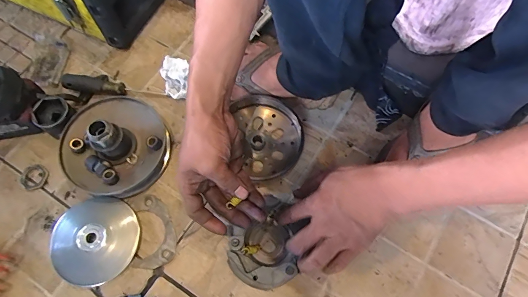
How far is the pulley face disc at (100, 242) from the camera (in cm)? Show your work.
Opposite edges: (95, 197), (94, 286)
Physical size ≈ 12.3 cm
Apparent size = √((95 - 94)² + (286 - 197)²) = 89 px
Focal length ≈ 340 px
Depth = focal length · physical size / apparent size = 340 · 12.3 / 89 = 47.0 cm
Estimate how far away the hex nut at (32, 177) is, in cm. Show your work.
Opposite edges: (20, 177), (48, 177)
Physical size ≈ 4.3 cm
Apparent size = 48 - 20 = 28 px
Depth = focal length · physical size / apparent size = 340 · 4.3 / 28 = 52.2 cm
